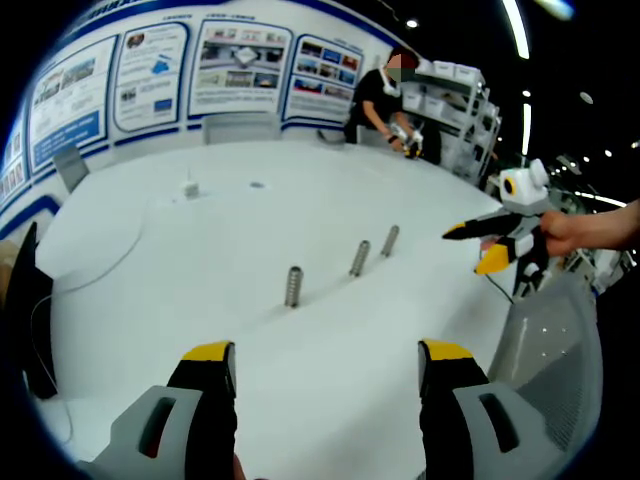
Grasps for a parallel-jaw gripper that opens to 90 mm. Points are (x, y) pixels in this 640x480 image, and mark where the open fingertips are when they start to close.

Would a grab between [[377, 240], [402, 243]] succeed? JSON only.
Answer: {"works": true}

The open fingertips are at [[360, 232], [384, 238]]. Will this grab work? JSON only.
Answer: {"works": false, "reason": "finger_hits_object"}

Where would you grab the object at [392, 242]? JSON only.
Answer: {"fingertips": [[379, 241], [399, 242]]}

